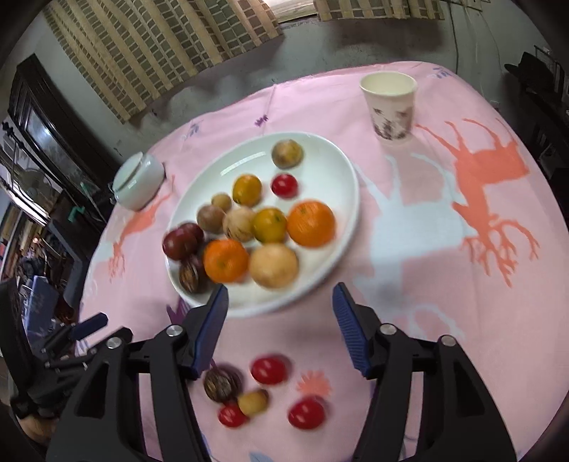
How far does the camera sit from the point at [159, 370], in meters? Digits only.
0.052
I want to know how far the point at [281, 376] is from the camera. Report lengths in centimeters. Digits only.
16.0
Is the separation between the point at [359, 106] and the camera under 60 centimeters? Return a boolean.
true
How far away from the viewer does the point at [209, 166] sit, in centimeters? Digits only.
32.5
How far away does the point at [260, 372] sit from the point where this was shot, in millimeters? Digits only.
162
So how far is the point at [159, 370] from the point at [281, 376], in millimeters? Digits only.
141
